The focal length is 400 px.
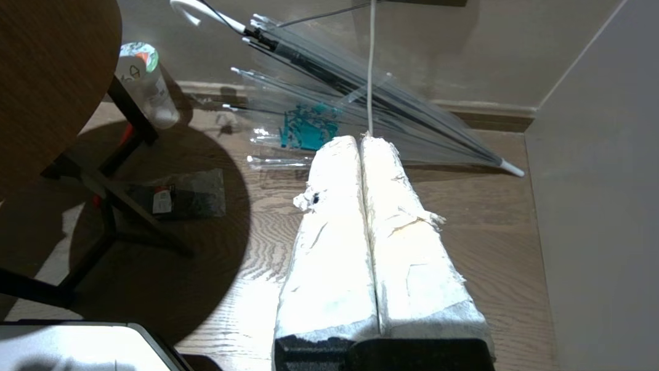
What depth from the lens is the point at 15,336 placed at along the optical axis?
455 mm

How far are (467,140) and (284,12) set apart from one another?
0.42 metres

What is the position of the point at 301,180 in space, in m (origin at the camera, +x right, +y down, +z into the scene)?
(-0.060, -0.011, 0.840)

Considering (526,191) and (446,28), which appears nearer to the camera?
(446,28)

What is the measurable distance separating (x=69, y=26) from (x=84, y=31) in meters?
0.02

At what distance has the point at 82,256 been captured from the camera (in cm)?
71.8

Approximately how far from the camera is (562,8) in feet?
1.98

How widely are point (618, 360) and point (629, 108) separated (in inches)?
14.01

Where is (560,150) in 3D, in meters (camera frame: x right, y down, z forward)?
(0.429, -0.065, 0.739)

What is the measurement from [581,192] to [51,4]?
755 millimetres

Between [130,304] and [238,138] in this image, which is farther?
[238,138]

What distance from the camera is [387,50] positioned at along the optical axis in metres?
0.72

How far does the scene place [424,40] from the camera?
689mm

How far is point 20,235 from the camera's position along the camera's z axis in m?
0.78

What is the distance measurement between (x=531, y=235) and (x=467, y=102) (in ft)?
0.98

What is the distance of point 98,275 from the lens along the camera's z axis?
2.429ft

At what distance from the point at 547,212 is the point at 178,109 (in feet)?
2.64

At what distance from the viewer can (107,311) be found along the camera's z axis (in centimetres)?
71.9

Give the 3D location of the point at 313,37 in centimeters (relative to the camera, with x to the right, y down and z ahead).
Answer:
(-2.7, -24.9, 65.9)

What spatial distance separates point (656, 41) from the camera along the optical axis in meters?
0.52

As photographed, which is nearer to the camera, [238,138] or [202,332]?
[202,332]
